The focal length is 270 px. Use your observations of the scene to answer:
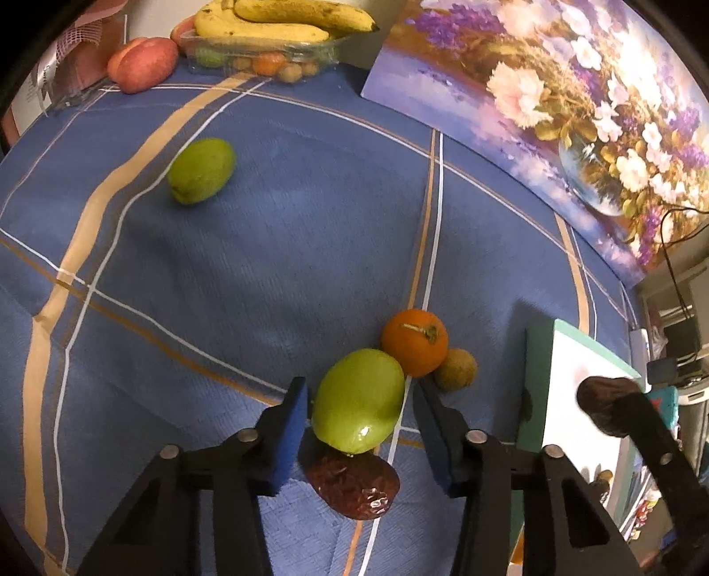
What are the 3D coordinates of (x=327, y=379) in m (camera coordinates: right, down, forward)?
(-0.013, 0.029, 0.114)

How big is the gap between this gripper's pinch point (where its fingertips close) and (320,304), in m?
0.046

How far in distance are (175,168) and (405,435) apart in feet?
0.665

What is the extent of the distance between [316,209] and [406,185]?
0.079m

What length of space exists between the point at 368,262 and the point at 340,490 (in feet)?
0.408

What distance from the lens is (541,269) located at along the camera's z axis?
0.220 metres

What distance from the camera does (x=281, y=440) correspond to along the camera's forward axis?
0.075m

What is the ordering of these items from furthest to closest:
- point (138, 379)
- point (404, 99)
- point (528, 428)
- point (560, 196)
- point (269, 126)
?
1. point (560, 196)
2. point (404, 99)
3. point (269, 126)
4. point (528, 428)
5. point (138, 379)

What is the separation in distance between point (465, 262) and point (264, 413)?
167mm

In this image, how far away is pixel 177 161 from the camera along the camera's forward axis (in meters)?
0.115

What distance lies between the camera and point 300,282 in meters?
0.145

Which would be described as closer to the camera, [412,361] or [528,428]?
[412,361]

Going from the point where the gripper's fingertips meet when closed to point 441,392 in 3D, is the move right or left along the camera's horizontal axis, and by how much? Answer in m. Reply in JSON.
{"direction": "right", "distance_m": 0.050}

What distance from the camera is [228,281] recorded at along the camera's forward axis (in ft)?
0.434

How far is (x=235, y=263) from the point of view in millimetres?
136

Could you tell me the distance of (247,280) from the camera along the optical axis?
0.136 m

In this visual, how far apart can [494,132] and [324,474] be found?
345mm

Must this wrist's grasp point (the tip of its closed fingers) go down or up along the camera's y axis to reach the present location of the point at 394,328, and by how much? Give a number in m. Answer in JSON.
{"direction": "up", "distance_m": 0.027}

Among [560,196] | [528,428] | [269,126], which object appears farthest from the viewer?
[560,196]

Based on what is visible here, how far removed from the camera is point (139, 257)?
4.63 inches

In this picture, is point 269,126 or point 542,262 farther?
point 542,262

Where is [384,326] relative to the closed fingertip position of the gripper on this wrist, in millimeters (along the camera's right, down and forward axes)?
(14, -27, 11)

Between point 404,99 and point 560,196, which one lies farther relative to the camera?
point 560,196

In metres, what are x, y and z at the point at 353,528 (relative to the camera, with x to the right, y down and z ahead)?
(-0.003, 0.118, 0.113)

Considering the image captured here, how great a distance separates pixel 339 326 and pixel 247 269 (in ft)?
0.194

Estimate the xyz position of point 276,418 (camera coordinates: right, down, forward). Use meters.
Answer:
(-0.028, 0.036, 0.084)

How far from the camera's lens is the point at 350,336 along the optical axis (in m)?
0.145
